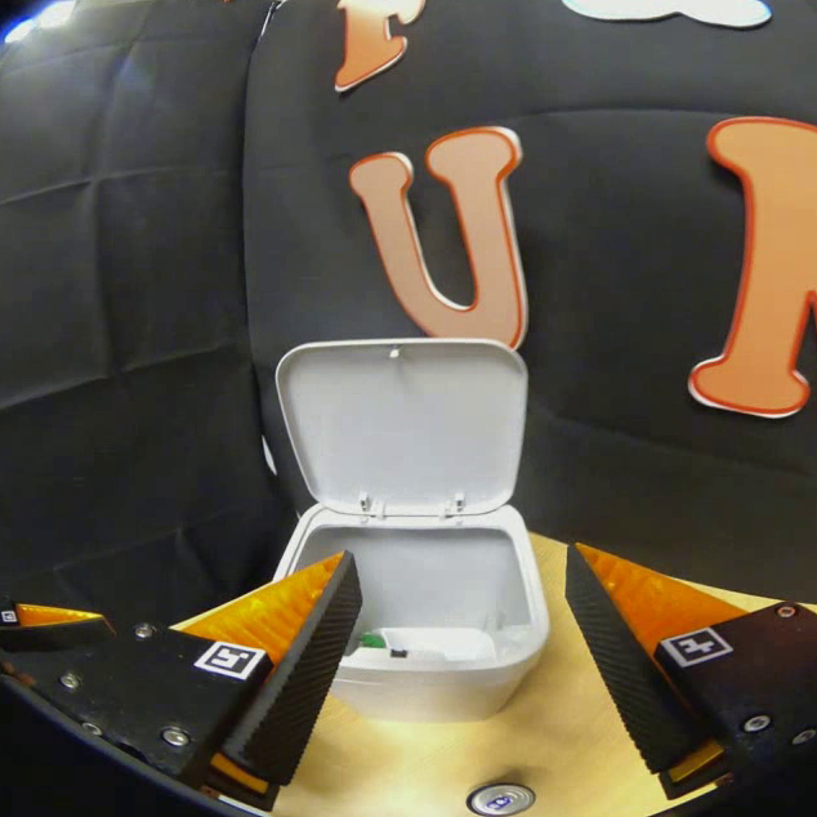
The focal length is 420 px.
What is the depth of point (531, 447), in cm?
53.8
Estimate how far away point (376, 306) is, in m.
0.604
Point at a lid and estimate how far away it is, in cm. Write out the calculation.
Pixel: (401, 406)
Endpoints: (286, 427), (522, 427)
Span in pixels = 522 − 286 = 236 px
Real span ≈ 21.5 cm
Depth = focal length × real span ÷ span in pixels = 420 × 21.5 ÷ 236 = 38.3 cm
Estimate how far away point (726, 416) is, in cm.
37.2
